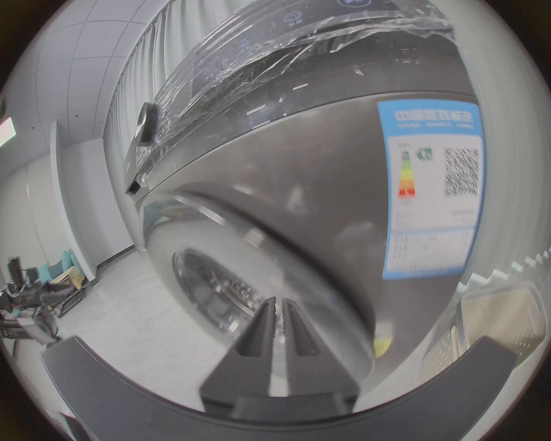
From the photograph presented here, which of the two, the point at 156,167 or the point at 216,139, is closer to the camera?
the point at 216,139

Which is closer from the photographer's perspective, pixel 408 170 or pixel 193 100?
pixel 408 170

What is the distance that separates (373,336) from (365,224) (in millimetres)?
134

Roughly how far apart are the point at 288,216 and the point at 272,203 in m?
0.01

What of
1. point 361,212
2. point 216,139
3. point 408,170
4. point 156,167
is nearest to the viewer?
point 408,170

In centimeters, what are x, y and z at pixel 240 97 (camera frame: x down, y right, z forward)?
(-7.9, -2.2, 7.8)

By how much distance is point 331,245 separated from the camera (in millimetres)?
99

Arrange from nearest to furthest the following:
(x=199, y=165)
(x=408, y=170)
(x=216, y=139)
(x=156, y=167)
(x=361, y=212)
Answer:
(x=408, y=170)
(x=361, y=212)
(x=216, y=139)
(x=199, y=165)
(x=156, y=167)

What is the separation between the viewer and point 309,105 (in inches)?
2.63

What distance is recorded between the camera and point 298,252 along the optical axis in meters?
0.12

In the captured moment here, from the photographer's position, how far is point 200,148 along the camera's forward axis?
0.369 ft

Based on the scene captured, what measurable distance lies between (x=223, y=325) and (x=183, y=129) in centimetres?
44.4

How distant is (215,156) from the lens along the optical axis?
0.358ft

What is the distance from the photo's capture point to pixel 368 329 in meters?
0.12

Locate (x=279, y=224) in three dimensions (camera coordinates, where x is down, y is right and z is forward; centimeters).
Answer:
(0.4, 0.3, 11.2)

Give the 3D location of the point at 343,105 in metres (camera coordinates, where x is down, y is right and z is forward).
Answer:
(-0.058, 0.035, 0.060)

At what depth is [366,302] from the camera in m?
0.10

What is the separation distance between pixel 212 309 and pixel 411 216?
0.45 metres

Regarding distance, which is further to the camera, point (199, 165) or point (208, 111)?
point (199, 165)

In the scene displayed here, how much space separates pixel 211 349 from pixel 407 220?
2.982 ft

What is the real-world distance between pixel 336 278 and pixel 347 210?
0.189ft

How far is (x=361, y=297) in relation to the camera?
0.10m

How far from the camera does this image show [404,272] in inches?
3.11
